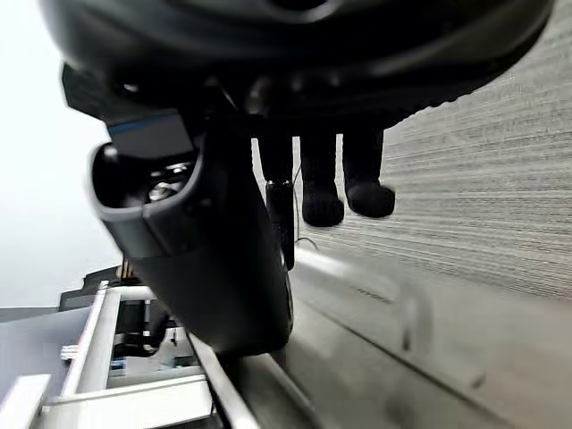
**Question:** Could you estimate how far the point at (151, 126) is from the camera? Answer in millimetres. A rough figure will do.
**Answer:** 51

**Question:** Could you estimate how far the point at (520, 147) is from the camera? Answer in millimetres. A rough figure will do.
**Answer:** 496

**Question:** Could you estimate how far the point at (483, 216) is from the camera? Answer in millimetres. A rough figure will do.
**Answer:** 541

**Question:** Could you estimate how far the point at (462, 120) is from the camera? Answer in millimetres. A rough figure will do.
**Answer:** 591

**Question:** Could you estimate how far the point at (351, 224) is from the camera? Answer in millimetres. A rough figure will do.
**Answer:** 864

